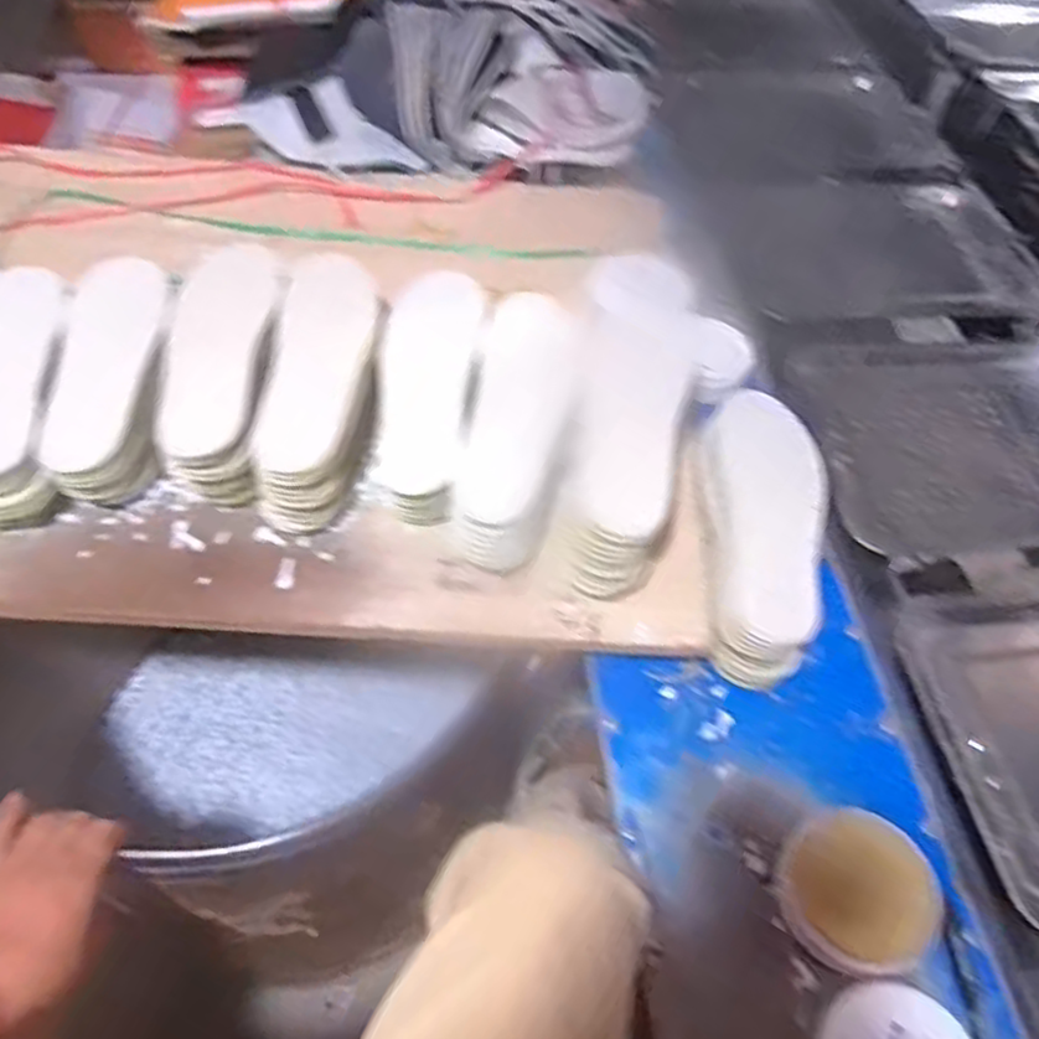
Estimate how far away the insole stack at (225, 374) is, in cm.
73.0
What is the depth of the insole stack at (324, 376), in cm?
73.7
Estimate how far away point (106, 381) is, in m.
0.696
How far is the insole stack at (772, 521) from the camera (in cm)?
72.3
